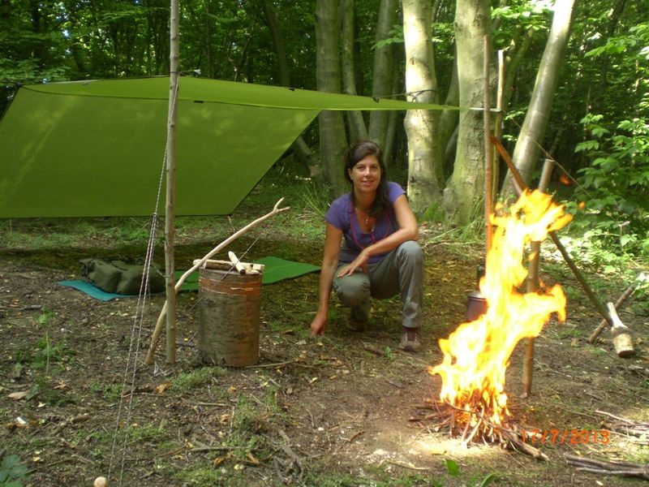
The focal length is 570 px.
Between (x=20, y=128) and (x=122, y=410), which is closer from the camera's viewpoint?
(x=122, y=410)

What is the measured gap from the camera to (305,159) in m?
9.38

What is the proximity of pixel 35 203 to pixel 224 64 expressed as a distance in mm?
7456

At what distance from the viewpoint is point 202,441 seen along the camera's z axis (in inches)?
79.9

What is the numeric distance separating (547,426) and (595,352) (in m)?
1.22

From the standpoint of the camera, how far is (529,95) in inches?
486

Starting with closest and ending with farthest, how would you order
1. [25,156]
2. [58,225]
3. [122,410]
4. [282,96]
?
[122,410], [282,96], [25,156], [58,225]

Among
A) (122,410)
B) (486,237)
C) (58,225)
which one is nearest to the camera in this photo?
(122,410)

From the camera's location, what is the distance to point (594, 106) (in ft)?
38.1

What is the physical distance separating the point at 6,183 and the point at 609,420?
175 inches

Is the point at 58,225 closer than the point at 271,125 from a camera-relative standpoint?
No

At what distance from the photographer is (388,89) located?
27.4 ft

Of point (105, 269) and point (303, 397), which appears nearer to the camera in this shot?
point (303, 397)

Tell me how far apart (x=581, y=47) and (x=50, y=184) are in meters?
10.8

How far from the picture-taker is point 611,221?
5.55 m

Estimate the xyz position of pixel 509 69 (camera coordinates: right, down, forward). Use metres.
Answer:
(2.96, -2.79, 9.16)

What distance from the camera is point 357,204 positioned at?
3.20 metres

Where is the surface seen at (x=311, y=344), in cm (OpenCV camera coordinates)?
(-7, 55, 312)

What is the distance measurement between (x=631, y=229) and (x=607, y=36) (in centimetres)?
677

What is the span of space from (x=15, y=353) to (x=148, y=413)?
87 centimetres

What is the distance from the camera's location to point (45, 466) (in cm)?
180

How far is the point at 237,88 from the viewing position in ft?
11.4

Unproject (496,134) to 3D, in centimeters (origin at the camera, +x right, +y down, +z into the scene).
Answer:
(89, -56, 295)
